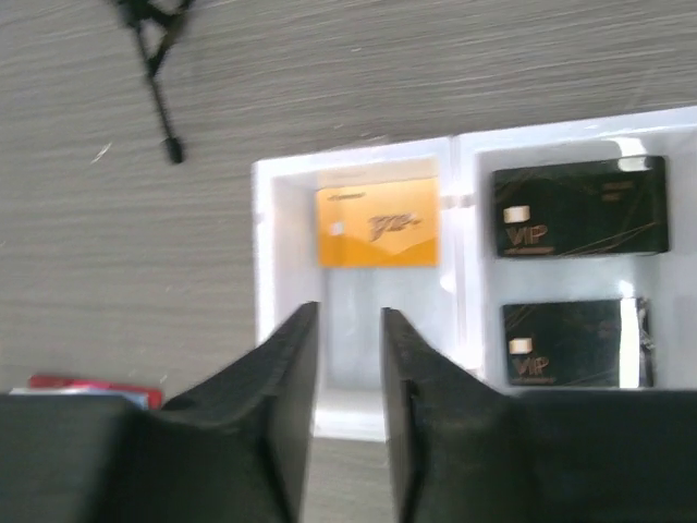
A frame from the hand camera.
- quick q: pixel (216, 349) under 60 centimeters from the cam? Answer yes or no.
- Yes.
- quick q: pixel (475, 260) under 10 centimeters from the cam? Answer yes or no.
- No.
- quick q: pixel (81, 63) under 20 centimeters from the cam? Answer yes or no.
- No.
- quick q: pixel (603, 208) under 20 centimeters from the cam? Answer yes or no.
- No.
- quick q: pixel (357, 321) under 60 centimeters from the cam? Answer yes or no.
- Yes.
- quick q: pixel (210, 229) under 63 centimeters from the cam? Answer yes or no.
- Yes.
